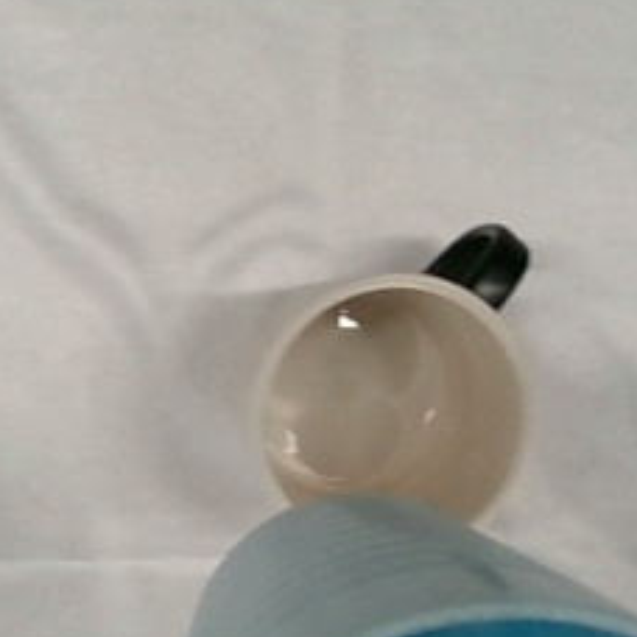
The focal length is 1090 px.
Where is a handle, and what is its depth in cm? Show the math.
Location: (490, 258)
Opposite edges: (452, 242), (522, 278)
Size in the image = √((522 - 452)² + (278 - 242)²) = 79 px
Physical size ≈ 3.0 cm
Distance from the camera = focal length × physical size / size in the image = 1090 × 3.0 / 79 = 41.4 cm
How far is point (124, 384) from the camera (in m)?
0.427
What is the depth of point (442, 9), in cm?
43.0
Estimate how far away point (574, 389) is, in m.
0.449
